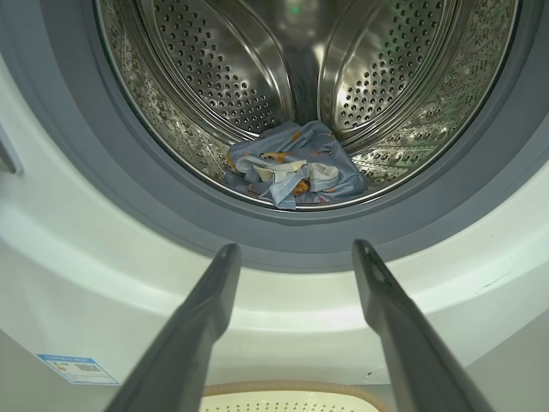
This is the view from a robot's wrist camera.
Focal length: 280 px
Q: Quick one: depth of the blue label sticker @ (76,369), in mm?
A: Roughly 376 mm from the viewpoint.
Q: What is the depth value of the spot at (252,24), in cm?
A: 38.8 cm or so.
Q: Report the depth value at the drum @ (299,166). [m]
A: It's roughly 0.314 m from the lens.
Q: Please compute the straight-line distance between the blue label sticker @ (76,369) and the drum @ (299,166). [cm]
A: Looks like 38.3 cm.
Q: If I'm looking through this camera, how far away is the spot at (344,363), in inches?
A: Looks like 14.1 in.
